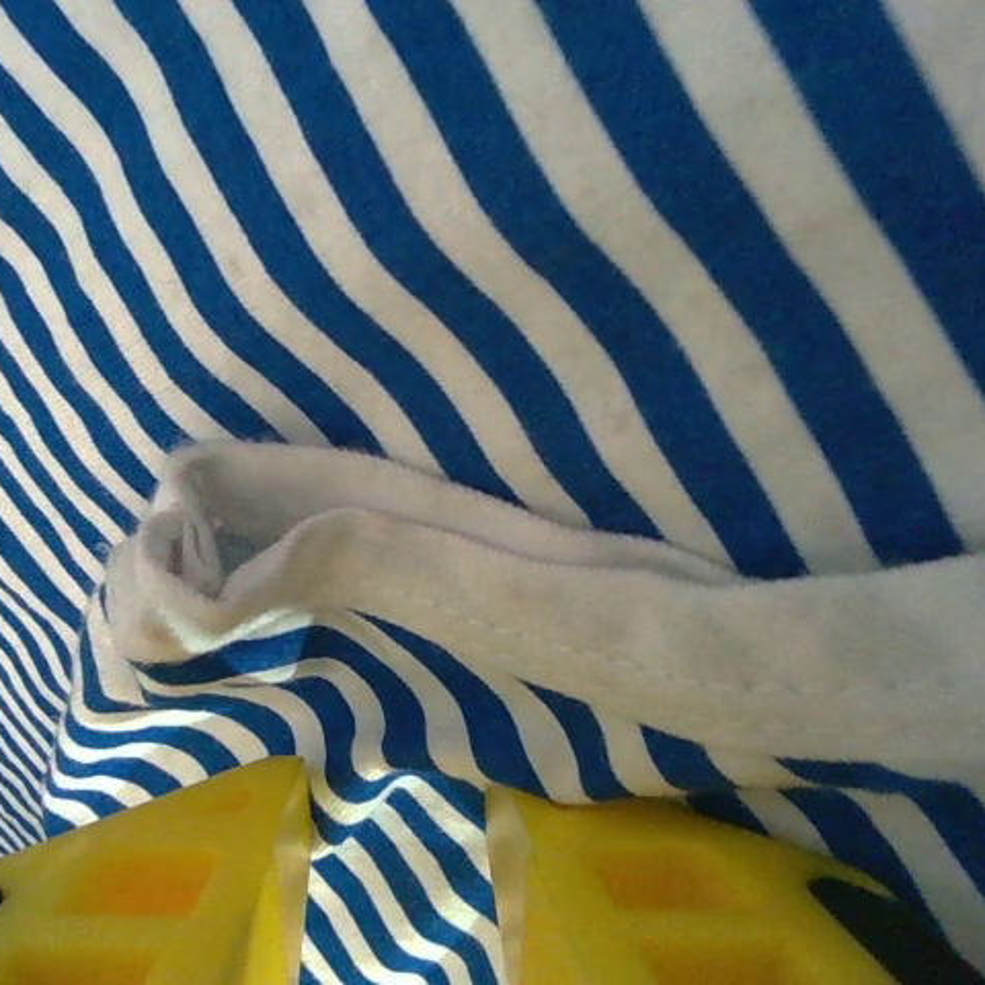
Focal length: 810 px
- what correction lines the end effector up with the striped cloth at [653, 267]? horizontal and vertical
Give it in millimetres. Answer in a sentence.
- You point straight at the striped cloth at [653, 267] after moving 17mm to the right and 62mm up.
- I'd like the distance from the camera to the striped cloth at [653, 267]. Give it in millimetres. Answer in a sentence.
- Relative to the camera, the striped cloth at [653, 267] sits at a depth of 55mm.
